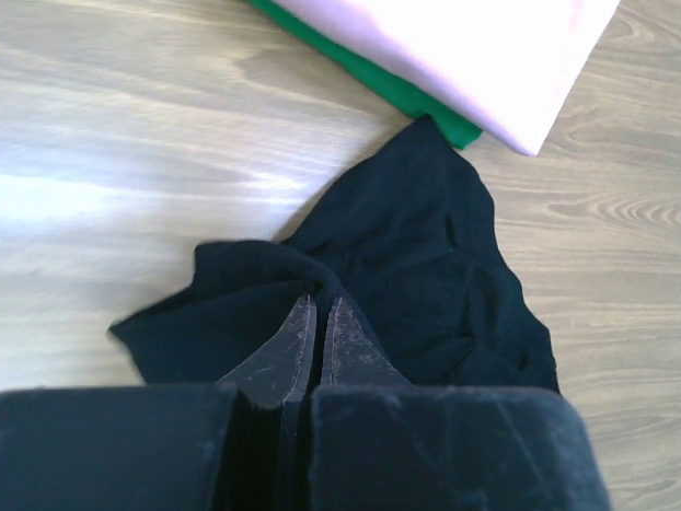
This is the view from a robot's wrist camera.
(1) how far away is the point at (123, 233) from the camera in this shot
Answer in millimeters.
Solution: 255
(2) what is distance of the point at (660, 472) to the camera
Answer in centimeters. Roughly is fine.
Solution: 45
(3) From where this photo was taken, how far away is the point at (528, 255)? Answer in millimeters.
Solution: 361
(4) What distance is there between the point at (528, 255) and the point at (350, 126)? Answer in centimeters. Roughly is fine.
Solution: 19
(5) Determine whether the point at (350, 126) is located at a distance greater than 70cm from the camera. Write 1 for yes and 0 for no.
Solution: 0
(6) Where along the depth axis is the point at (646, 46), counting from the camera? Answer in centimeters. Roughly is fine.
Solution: 39
